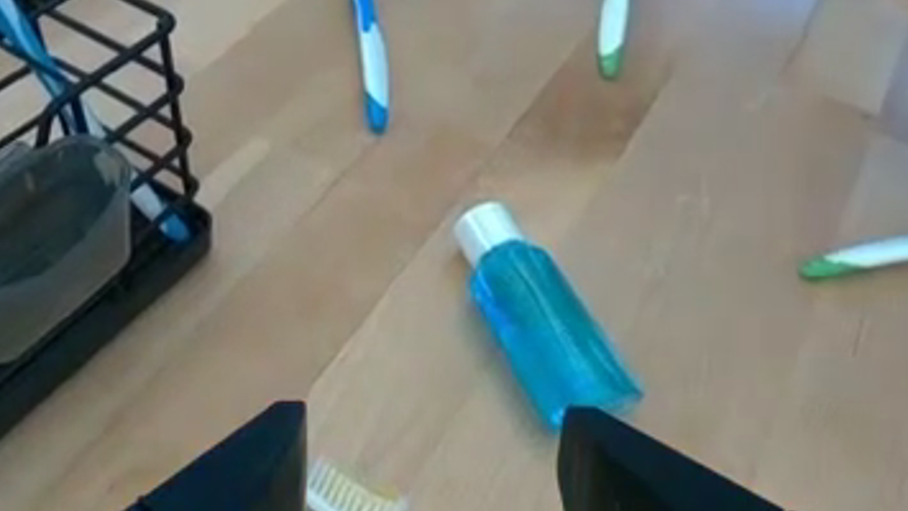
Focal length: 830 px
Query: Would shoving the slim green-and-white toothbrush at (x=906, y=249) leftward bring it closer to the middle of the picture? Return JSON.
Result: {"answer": "yes"}
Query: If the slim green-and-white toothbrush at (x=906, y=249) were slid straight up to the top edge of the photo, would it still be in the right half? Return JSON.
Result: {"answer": "yes"}
